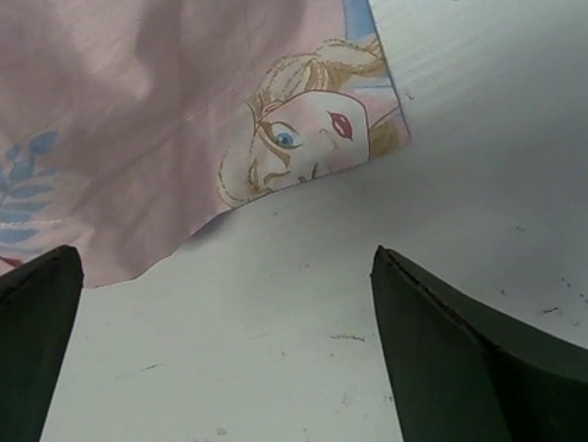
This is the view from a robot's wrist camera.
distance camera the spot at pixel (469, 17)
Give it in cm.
about 18.8 centimetres

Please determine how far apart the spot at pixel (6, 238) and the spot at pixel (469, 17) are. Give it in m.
about 0.175 metres

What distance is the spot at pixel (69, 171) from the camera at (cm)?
about 16.3 centimetres

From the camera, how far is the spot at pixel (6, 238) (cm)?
about 17.9 centimetres

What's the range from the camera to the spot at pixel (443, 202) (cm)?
about 21.7 centimetres

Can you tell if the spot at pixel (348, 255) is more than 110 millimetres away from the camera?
yes

